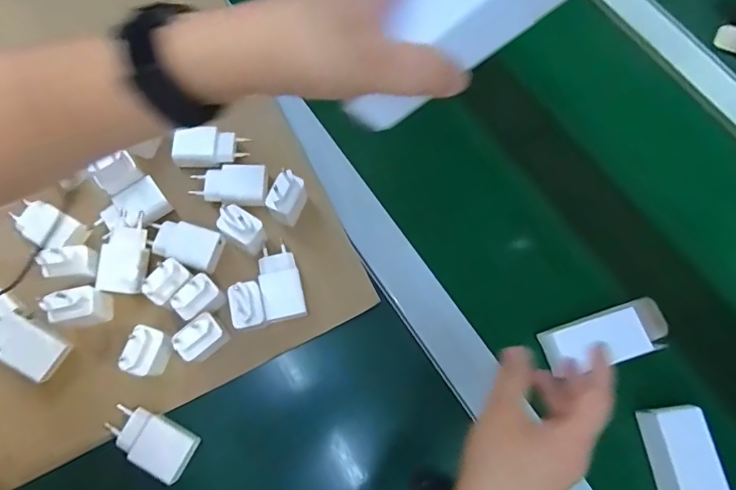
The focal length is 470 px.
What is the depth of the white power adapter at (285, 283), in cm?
46.8
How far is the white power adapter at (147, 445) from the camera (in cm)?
41.9
